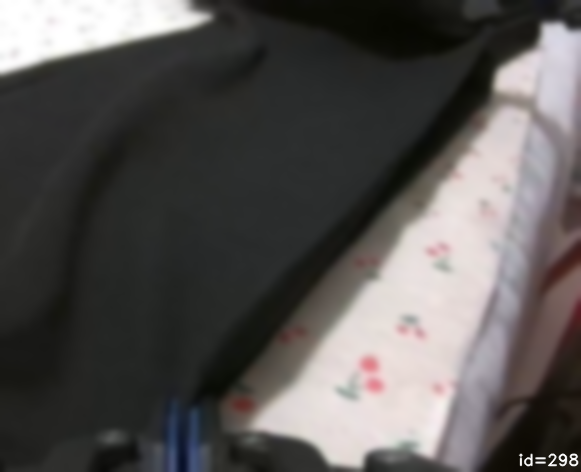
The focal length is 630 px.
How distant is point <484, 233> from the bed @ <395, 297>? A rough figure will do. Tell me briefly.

Straight line: 8 cm.

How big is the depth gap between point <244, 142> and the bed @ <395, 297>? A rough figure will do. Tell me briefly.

Estimated 6 cm.

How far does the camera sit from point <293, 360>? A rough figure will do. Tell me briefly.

It's about 20 cm away.

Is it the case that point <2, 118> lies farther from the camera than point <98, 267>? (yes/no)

yes

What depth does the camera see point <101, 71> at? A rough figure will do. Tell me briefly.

Around 36 cm.

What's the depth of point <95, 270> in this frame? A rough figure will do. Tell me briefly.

Looks like 20 cm.

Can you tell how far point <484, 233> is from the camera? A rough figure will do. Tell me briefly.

29 cm.

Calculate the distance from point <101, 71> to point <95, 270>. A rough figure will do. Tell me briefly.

I'd say 20 cm.

